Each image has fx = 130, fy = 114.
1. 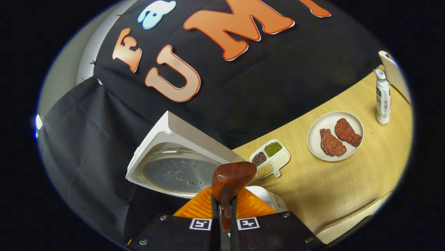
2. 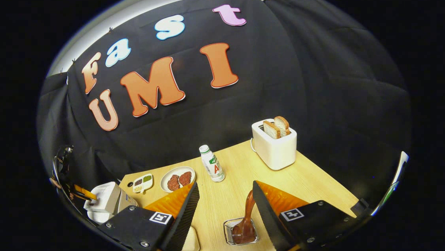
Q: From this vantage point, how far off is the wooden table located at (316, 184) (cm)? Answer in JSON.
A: {"estimate_cm": 31}
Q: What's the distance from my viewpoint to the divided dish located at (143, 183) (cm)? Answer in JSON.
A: {"estimate_cm": 59}
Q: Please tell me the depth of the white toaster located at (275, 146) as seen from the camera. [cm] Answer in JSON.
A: {"estimate_cm": 41}
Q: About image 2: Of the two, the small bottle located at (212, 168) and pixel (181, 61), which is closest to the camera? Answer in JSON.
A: {"estimate": "small bottle located at (212, 168)"}
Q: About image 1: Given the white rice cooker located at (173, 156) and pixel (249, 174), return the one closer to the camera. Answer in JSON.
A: {"estimate": "pixel (249, 174)"}
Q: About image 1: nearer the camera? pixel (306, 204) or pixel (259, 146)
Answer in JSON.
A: {"estimate": "pixel (306, 204)"}
